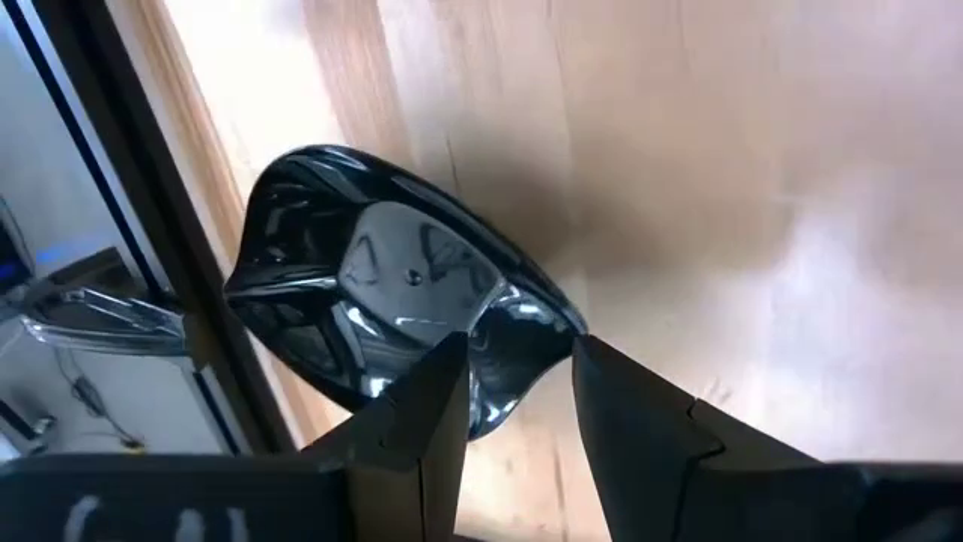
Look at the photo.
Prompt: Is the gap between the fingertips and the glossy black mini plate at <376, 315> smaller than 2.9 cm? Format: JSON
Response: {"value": false}

